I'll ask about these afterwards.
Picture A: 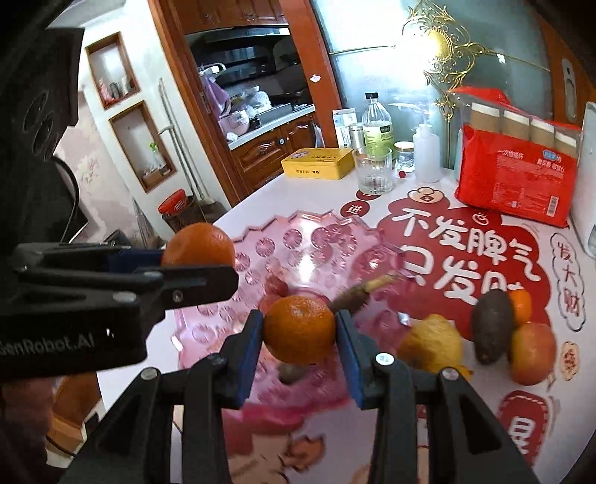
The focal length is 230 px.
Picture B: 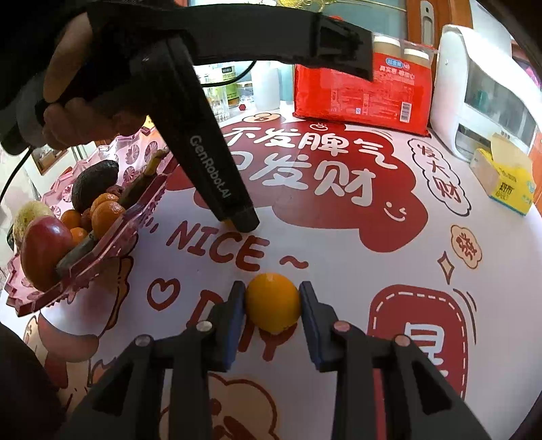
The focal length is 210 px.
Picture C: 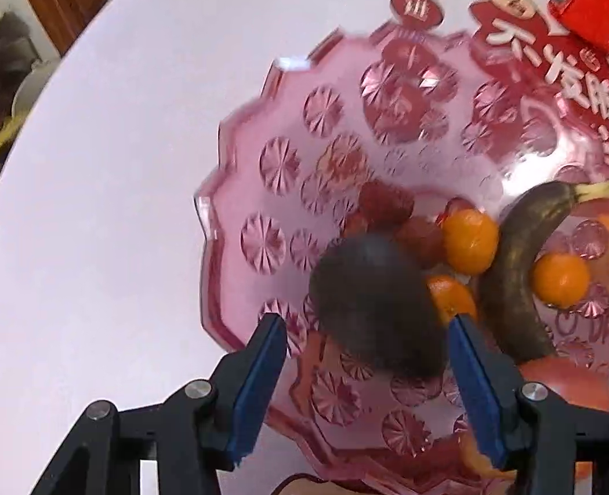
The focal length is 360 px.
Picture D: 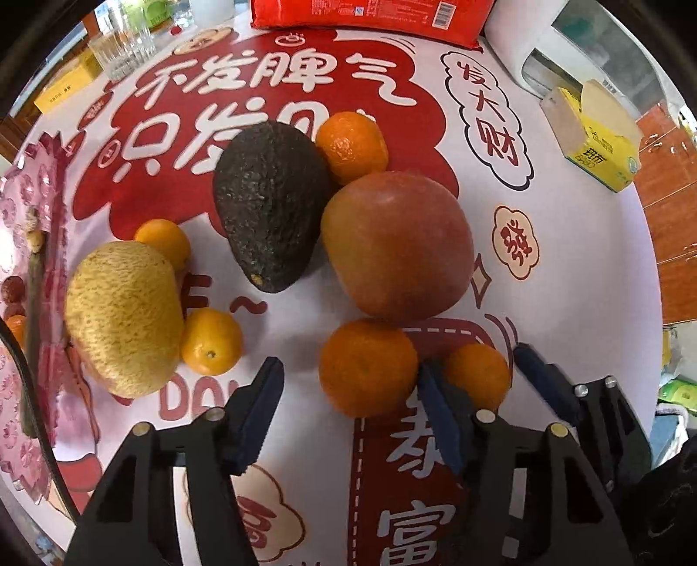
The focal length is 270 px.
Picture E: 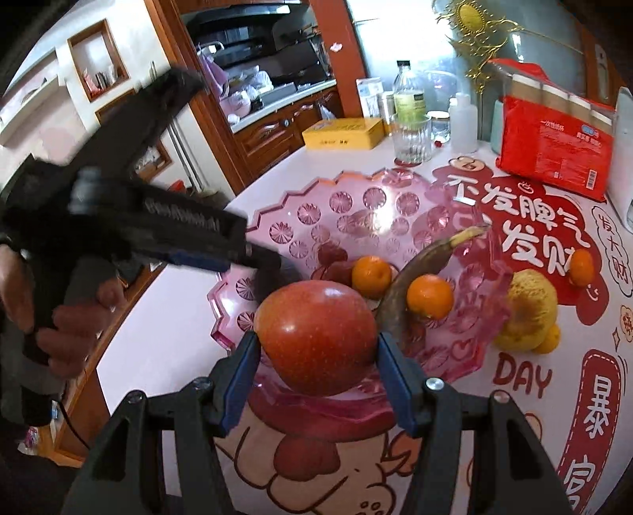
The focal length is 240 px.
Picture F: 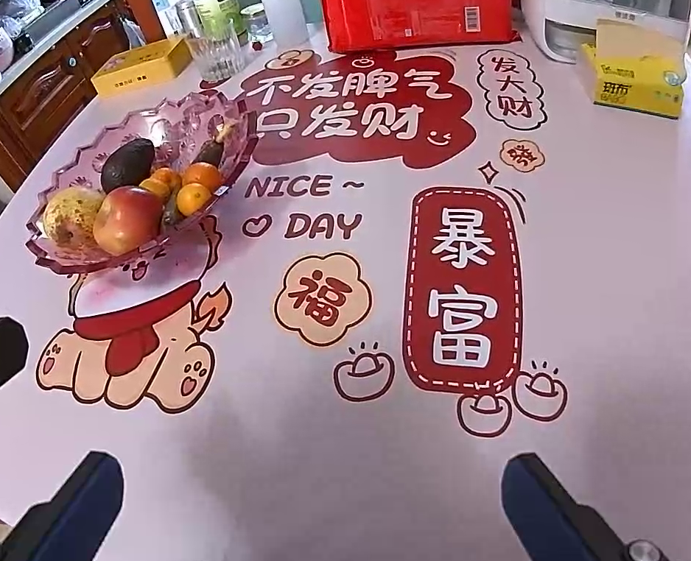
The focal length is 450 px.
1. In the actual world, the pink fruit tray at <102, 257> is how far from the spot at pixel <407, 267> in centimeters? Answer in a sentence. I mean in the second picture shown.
The pink fruit tray at <102, 257> and the spot at pixel <407, 267> are 21.1 centimeters apart.
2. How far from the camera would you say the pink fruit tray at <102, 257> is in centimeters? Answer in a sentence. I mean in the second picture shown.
Relative to the camera, the pink fruit tray at <102, 257> sits at a depth of 8.5 centimeters.
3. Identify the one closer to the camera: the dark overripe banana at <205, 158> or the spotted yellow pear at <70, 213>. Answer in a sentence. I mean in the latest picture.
Depth-wise, of the dark overripe banana at <205, 158> and the spotted yellow pear at <70, 213>, the nearer is the spotted yellow pear.
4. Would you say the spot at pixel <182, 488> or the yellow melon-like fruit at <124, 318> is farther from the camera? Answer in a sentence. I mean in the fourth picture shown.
In terms of distance to the camera, between the spot at pixel <182, 488> and the yellow melon-like fruit at <124, 318> the larger belongs to the spot at pixel <182, 488>.
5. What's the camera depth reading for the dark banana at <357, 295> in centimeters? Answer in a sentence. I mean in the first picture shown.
The distance from the camera to the dark banana at <357, 295> is 22.8 centimeters.
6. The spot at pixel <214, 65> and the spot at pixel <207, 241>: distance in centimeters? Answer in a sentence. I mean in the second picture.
The real-world distance between the spot at pixel <214, 65> and the spot at pixel <207, 241> is approximately 48.1 centimeters.
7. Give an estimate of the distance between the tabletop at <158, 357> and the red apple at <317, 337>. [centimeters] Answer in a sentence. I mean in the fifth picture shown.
The distance of the tabletop at <158, 357> from the red apple at <317, 337> is about 29.6 centimeters.
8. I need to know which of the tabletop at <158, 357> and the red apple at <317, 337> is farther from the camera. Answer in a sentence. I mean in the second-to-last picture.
Seen from the camera, of the tabletop at <158, 357> and the red apple at <317, 337> the further one is the tabletop.
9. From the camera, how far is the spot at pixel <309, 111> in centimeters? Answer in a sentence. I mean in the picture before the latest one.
From the lens, the spot at pixel <309, 111> is about 149.5 centimeters away.
